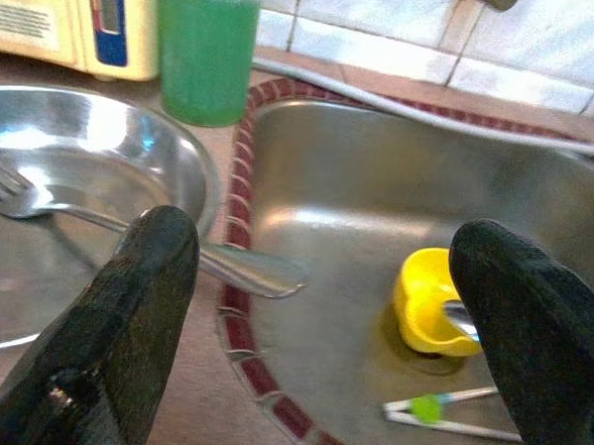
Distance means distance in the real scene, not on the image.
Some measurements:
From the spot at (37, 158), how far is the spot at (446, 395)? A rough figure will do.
35 centimeters.

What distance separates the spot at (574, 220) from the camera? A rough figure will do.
44 centimeters.

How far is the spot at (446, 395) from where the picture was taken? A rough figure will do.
35 centimeters.

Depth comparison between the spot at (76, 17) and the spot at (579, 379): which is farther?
The spot at (76, 17).

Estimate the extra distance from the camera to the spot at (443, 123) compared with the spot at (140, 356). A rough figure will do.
33 centimeters.

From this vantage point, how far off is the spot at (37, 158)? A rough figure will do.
20 centimeters.

